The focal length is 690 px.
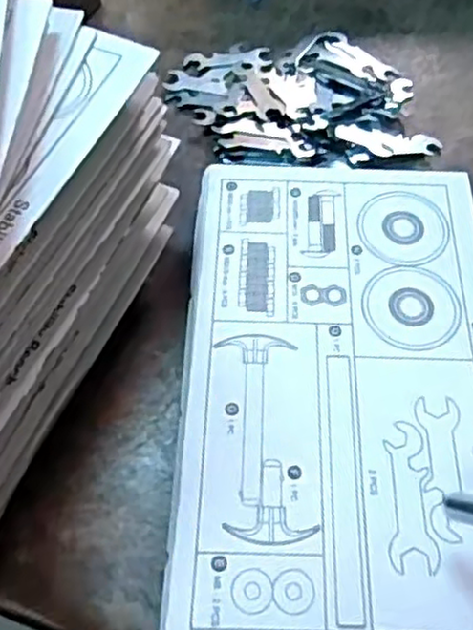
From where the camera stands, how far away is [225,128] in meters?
0.672

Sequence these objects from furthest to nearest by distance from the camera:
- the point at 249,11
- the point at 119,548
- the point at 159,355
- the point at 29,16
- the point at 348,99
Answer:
the point at 249,11, the point at 348,99, the point at 159,355, the point at 119,548, the point at 29,16

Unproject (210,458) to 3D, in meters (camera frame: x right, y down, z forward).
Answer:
(-0.017, 0.094, 0.472)

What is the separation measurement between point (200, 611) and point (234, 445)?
101 millimetres

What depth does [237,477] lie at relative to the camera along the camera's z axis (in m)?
0.465

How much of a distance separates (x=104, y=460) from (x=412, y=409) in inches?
9.09

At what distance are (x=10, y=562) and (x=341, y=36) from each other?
0.607 meters

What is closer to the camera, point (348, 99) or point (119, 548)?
point (119, 548)

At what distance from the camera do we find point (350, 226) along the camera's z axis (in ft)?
1.840

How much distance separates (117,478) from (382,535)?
0.645 ft

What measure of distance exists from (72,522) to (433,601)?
249 millimetres

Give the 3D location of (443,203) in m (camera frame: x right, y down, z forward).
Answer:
(0.175, -0.094, 0.568)

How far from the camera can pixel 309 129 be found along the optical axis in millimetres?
657

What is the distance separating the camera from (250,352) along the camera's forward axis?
1.669ft

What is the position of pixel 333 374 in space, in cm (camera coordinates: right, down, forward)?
(7.0, 4.2, 50.0)

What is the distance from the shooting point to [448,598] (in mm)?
420

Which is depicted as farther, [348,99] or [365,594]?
[348,99]

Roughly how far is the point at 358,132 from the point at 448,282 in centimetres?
20.9

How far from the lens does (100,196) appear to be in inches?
18.04

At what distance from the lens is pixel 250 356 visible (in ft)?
1.664

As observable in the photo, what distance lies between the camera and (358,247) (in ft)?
1.807

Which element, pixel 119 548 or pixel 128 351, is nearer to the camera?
pixel 119 548

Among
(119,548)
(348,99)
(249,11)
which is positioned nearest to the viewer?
(119,548)
